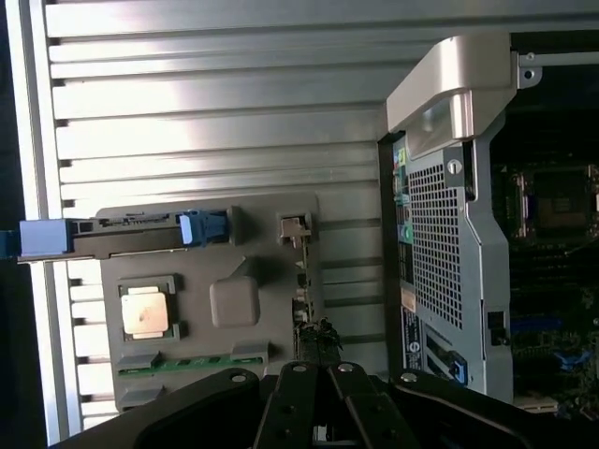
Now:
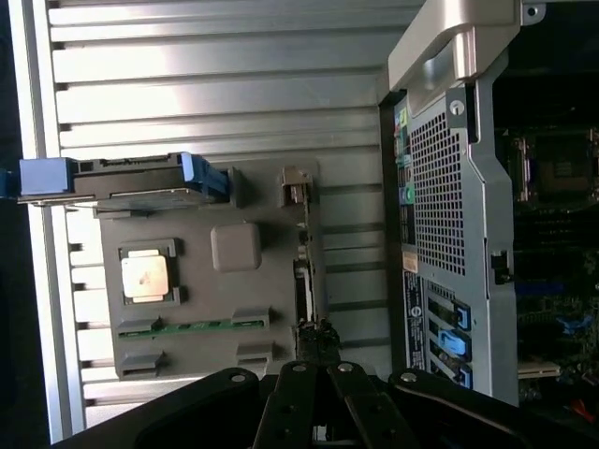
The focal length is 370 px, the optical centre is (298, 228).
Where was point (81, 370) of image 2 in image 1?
[81, 404]
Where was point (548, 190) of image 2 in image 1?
[547, 226]
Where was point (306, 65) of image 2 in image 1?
[305, 100]
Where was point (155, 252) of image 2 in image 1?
[155, 289]
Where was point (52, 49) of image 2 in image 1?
[52, 85]
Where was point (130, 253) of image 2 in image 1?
[130, 290]
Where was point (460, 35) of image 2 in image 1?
[457, 96]
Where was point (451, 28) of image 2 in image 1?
[448, 90]
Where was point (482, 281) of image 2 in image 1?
[479, 340]
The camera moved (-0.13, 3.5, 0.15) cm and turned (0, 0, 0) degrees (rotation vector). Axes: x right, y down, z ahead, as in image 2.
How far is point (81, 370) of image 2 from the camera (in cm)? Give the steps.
Match in image 1: (81, 404)
Lens distortion: small
Corrected for the turn = (81, 404) rotated by (0, 0, 0) degrees = (81, 404)
Parallax in y = 404 − 370 = 34 px
Pixels from centre = 404 − 228 = 176 px
Depth = (focal length × move down − pixels from centre × move ahead) ÷ parallax = (370 × 3.5 − 176 × 0.15) ÷ 34 = (1295 − 26.4) ÷ 34 = 1268.6 ÷ 34 = 37.3 cm
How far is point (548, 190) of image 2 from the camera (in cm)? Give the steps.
Match in image 1: (547, 226)
Lens distortion: small
Corrected for the turn = (547, 226) rotated by (0, 0, 0) degrees = (547, 226)
Parallax in y = 226 − 190 = 36 px
Pixels from centre = 226 − 228 = -2 px
Depth = (focal length × move down − pixels from centre × move ahead) ÷ parallax = (370 × 3.5 − (-2) × 0.15) ÷ 36 = (1295 − (-0.3)) ÷ 36 = 1295.3 ÷ 36 = 36.0 cm
